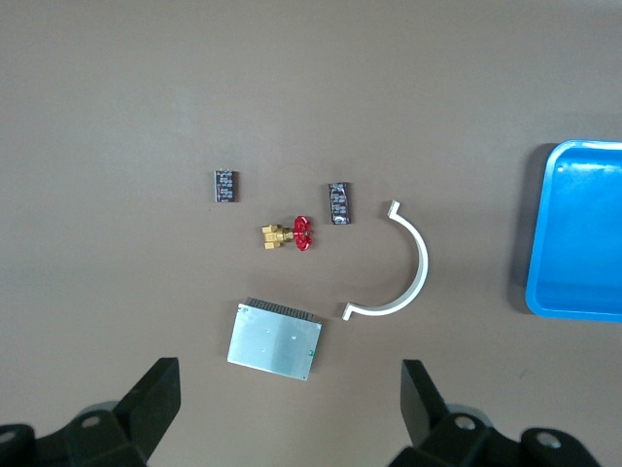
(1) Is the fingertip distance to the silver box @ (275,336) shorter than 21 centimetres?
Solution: no
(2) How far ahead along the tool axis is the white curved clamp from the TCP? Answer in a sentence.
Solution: Only counting the approach direction, the white curved clamp is forward of the fingertip plane by 40.7 centimetres.
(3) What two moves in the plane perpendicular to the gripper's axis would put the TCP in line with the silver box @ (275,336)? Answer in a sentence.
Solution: To center the silver box @ (275,336) on the tool axis, the gripper moves 4.9 centimetres left and 12.4 centimetres down.
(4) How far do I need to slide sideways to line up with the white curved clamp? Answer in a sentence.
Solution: Lining my fingers up with the white curved clamp takes a sideways move of 15.1 centimetres right.
